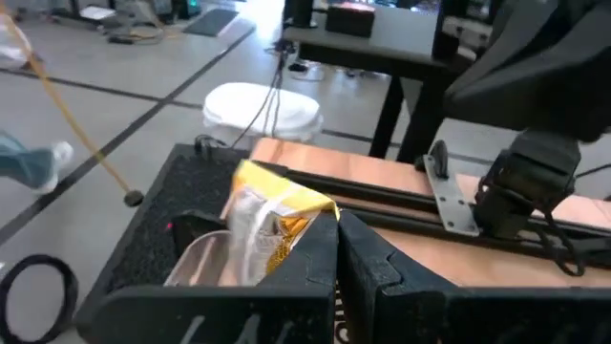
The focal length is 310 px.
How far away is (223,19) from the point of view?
4.258 m

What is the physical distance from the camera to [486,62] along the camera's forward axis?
148 mm

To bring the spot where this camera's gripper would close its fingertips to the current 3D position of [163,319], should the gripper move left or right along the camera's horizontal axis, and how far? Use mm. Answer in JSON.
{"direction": "left", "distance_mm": 27}

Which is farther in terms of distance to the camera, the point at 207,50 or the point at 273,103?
the point at 207,50

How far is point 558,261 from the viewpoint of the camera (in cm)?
41.8

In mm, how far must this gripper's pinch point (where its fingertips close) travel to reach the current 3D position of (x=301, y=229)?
13

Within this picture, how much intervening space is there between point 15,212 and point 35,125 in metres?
0.804

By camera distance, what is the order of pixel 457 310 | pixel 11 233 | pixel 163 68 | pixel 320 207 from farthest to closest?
pixel 163 68, pixel 11 233, pixel 320 207, pixel 457 310

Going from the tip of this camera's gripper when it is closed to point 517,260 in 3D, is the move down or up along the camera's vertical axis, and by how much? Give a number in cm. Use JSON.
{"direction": "down", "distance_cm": 10.2}

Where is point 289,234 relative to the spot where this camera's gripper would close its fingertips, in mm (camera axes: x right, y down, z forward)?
(-17, 3, 3)

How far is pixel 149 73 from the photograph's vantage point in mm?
2736

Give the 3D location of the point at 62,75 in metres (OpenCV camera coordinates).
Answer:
(-1.992, -0.807, 2.477)

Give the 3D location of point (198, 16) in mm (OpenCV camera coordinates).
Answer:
(-1514, -2173, 4223)

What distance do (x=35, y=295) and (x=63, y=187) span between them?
64.1 centimetres

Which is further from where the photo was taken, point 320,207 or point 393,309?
point 320,207

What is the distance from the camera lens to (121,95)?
2363 millimetres

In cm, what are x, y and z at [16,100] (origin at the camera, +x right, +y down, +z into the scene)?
(-199.8, -50.5, 209.7)

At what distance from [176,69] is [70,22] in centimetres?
174.4

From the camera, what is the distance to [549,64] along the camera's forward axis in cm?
13.5

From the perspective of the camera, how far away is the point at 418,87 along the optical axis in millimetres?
743

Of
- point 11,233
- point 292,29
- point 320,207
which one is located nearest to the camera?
point 320,207

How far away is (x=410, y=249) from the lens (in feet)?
1.422

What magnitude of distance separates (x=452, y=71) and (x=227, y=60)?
293.8 cm

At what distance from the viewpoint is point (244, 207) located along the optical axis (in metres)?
0.127

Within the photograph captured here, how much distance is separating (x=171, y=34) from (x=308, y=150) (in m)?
3.759

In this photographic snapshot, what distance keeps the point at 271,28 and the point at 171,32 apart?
4.502 feet

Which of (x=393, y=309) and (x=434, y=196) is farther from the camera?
(x=434, y=196)
